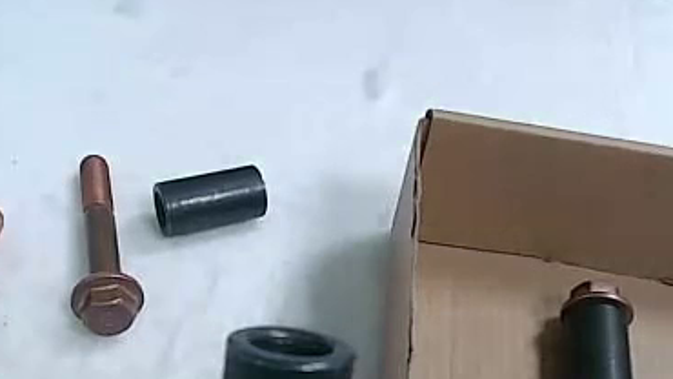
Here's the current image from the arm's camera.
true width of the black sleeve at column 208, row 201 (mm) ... 18
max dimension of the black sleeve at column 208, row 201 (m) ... 0.037
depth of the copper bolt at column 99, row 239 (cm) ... 25.5
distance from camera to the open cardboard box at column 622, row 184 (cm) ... 25.3
